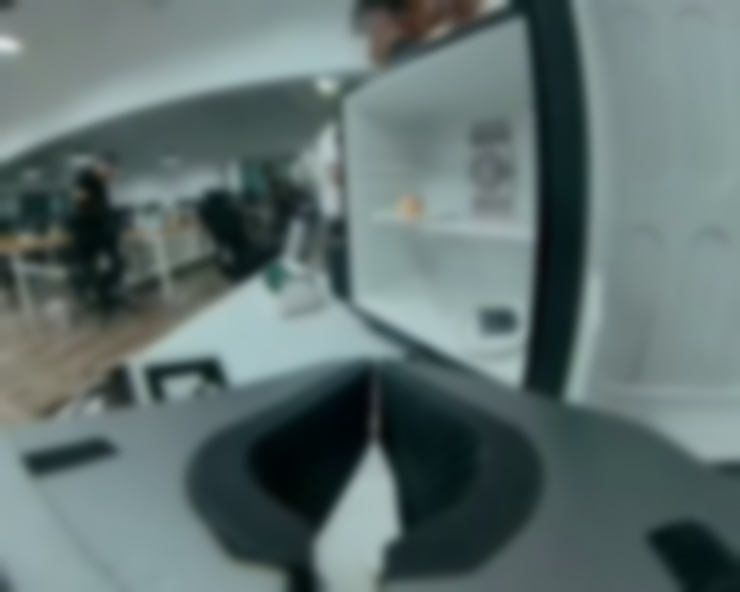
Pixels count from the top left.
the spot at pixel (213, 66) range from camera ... 2108 mm
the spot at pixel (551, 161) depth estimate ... 190 mm
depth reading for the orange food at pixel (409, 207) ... 478 mm
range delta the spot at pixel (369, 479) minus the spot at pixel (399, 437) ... 191 mm
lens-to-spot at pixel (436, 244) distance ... 655 mm
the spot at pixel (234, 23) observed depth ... 1924 mm
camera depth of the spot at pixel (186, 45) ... 2014 mm
